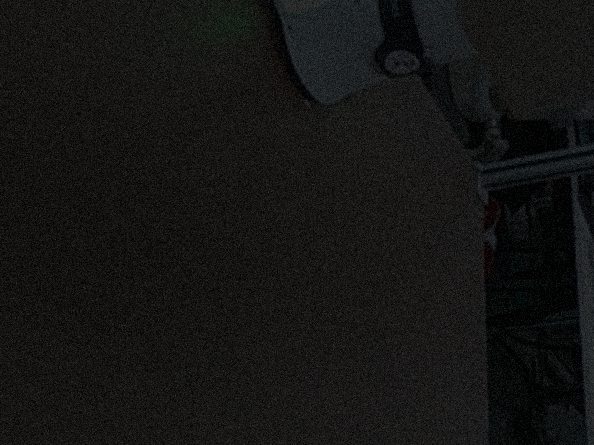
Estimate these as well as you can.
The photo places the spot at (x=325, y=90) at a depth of 36.1 inches.
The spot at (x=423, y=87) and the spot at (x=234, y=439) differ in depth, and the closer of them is the spot at (x=234, y=439).
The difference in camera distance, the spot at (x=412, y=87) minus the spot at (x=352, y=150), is 9.8 inches.
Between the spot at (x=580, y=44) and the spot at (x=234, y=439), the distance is 24.2 inches.
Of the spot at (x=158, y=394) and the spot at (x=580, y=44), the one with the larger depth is the spot at (x=158, y=394).
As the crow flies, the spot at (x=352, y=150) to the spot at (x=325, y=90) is 5.2 inches.
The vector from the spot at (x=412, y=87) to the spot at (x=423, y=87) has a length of 2.0 inches.
